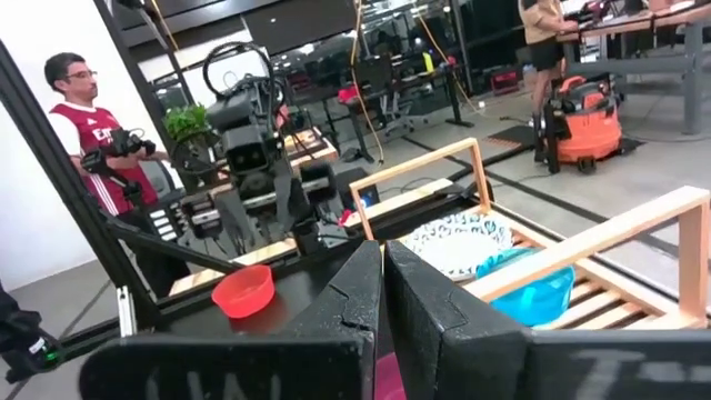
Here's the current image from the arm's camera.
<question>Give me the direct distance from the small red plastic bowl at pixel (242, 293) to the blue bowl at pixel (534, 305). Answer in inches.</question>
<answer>Best guess: 20.0in.</answer>
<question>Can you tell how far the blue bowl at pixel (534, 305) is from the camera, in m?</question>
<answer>Estimated at 0.414m.</answer>
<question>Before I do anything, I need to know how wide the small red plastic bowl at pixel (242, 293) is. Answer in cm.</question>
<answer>Close to 10.3cm.</answer>
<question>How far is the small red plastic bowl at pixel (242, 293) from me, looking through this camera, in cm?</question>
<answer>The depth is 69.6cm.</answer>
